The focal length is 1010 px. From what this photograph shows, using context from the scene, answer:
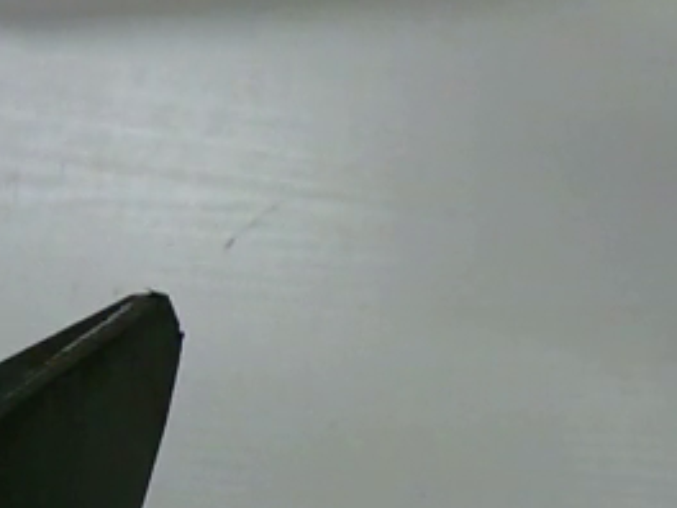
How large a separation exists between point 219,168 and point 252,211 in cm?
1.8

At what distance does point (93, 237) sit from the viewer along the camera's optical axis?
0.317 m

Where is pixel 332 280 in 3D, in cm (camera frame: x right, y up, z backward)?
(-0.1, -0.8, -30.7)

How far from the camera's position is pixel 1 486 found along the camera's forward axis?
0.344 feet

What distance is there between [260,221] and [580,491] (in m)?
0.123

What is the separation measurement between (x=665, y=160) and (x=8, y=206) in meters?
0.202

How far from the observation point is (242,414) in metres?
0.303

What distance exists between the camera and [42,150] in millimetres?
324

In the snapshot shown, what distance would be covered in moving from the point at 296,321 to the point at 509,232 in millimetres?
69

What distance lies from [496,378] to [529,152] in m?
0.070

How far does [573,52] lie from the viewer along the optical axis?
311mm

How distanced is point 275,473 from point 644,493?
106mm

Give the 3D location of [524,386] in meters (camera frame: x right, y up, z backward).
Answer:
(0.055, -0.038, -0.295)

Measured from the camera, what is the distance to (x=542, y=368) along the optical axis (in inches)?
11.63

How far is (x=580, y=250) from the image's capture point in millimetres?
300

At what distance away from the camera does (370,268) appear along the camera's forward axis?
1.005ft

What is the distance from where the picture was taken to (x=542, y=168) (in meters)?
0.306

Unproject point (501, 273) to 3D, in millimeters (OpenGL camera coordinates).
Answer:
(49, -6, -302)
